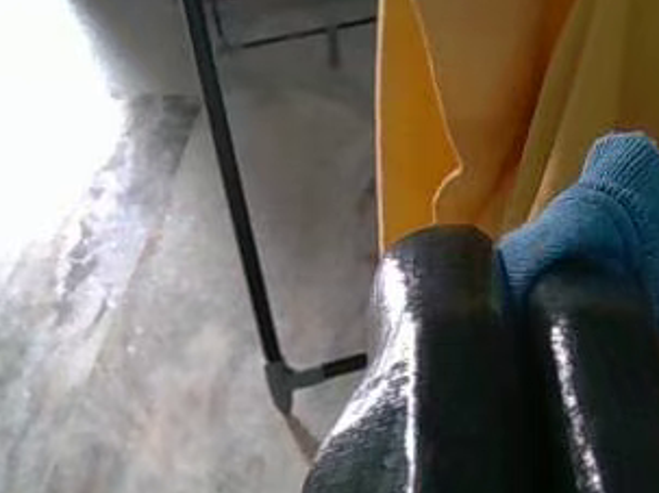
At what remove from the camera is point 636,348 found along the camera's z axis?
67 millimetres

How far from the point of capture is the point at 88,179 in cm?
119.3

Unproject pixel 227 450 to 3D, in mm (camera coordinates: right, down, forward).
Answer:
(-99, 203, 909)

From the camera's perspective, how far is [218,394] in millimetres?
955

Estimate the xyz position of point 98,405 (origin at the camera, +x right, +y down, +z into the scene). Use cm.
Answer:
(-23.5, 16.4, 96.0)

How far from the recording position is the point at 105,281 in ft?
3.515

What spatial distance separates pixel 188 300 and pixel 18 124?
1.389ft

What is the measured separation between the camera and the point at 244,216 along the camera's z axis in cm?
83.4

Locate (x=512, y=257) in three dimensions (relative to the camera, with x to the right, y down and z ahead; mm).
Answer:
(18, 1, 88)

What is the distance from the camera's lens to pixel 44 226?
3.741 feet

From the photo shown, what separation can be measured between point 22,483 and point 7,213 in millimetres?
382

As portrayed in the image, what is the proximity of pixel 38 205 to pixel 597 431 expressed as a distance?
117.2 centimetres

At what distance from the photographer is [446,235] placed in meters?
0.088

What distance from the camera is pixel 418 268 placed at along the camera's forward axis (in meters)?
0.083

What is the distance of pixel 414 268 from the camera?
8.3 centimetres
